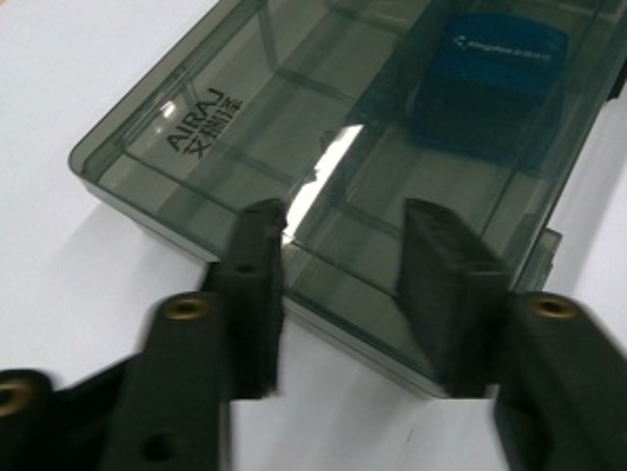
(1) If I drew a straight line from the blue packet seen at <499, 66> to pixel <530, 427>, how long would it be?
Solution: 5.7 in
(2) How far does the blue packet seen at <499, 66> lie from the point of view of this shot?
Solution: 6.8 in
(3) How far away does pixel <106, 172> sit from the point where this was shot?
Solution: 5.8 in
